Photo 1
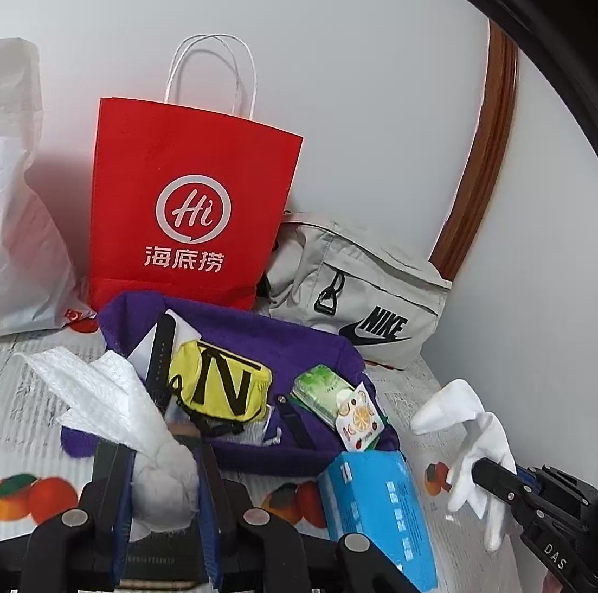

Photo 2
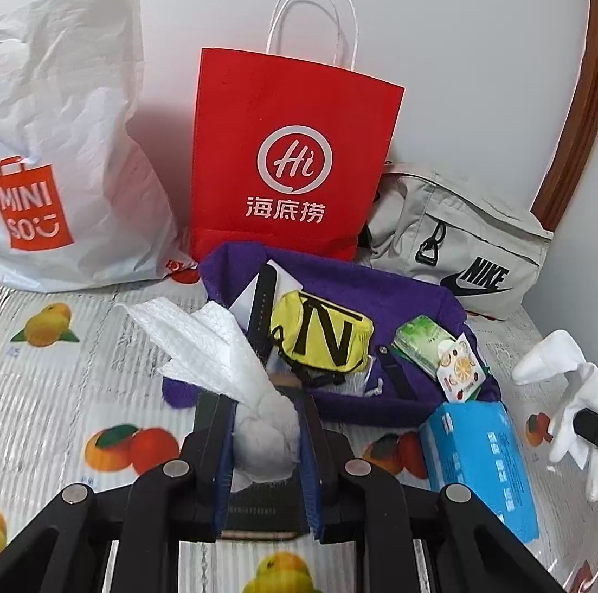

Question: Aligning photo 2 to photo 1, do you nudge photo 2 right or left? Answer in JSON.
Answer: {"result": "left"}

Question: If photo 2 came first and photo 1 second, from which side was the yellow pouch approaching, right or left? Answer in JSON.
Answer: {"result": "right"}

